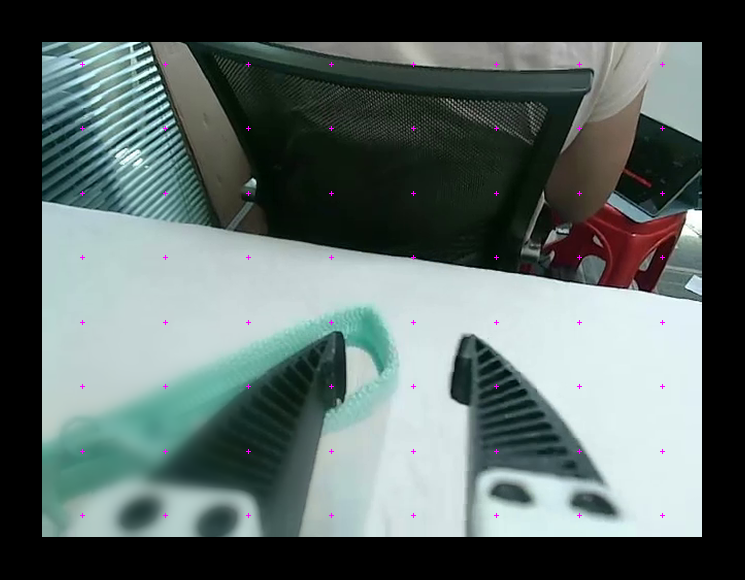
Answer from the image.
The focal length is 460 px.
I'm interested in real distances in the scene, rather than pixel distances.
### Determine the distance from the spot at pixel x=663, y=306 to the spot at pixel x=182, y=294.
18.5 in

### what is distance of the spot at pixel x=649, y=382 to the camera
15.4 in

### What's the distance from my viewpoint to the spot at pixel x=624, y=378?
15.5 in

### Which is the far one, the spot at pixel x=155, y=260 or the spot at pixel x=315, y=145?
the spot at pixel x=315, y=145

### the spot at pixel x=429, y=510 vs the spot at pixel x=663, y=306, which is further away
the spot at pixel x=663, y=306

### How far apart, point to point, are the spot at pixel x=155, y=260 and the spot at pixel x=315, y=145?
9.3 in

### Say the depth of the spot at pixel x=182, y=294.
18.1 in

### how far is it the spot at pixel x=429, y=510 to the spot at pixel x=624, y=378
8.0 in

